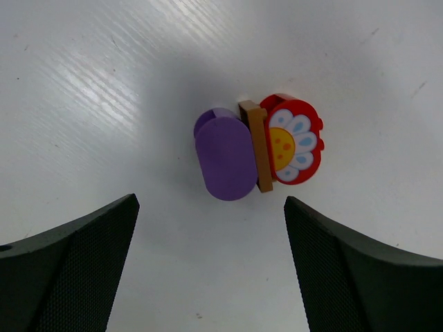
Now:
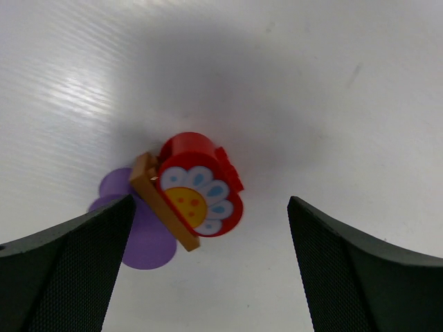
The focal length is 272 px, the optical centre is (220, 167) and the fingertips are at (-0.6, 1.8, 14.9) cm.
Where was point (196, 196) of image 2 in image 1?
[290, 141]
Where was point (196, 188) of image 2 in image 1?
[293, 134]
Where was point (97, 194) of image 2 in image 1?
[194, 130]
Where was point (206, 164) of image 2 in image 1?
[309, 115]
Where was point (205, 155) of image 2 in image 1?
[311, 107]
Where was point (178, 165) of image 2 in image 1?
[289, 109]
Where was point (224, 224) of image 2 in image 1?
[300, 175]
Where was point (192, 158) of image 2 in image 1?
[301, 107]
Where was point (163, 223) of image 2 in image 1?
[255, 158]
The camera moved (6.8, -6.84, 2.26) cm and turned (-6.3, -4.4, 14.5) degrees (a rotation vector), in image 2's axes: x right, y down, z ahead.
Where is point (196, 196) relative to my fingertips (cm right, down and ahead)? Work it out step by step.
In image 1: (290, 141)
Lens distortion: small
Corrected for the turn = (290, 141) rotated by (6.3, 4.4, -14.5) degrees = (301, 89)
Parallax in y = 89 - 196 = -107 px
Pixels from centre = 89 - 167 = -78 px
Depth = (focal length · move down - pixels from centre · move ahead) / parallax = (272 · (-6.84) - (-78) · 2.26) / (-107) = (-1860.48 - (-176.28)) / (-107) = -1684.2 / (-107) = 15.7 cm
Right of the camera = (x - centre x) · depth / focal length = (196 - 220) · 15.7 / 272 = -1.4 cm
Down from the camera = (y - centre y) · depth / focal length = (196 - 167) · 15.7 / 272 = 1.7 cm
Offset = (right, down, depth) - fingertips = (-1.4, 1.7, 15.7) - (-0.6, 1.8, 14.9) = (-0.8, -0.1, 0.8) cm
Is that point where the fingertips would close? maybe
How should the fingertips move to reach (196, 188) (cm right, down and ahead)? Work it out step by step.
In image 1: (293, 134)
Lens distortion: small
Corrected for the turn = (293, 134) rotated by (6.3, 4.4, -14.5) degrees = (303, 81)
Parallax in x = 303 - 196 = 107 px
Pixels from centre = 303 - 220 = 83 px
Depth = (focal length · move right - pixels from centre · move ahead) / parallax = (272 · 6.8 - 83 · 2.26) / 107 = (1849.6 - 187.58) / 107 = 1662.02 / 107 = 15.5 cm
Right of the camera = (x - centre x) · depth / focal length = (196 - 220) · 15.5 / 272 = -1.4 cm
Down from the camera = (y - centre y) · depth / focal length = (188 - 167) · 15.5 / 272 = 1.2 cm
Offset = (right, down, depth) - fingertips = (-1.4, 1.2, 15.5) - (-0.6, 1.8, 14.9) = (-0.8, -0.6, 0.6) cm
Is that point where the fingertips would close? maybe
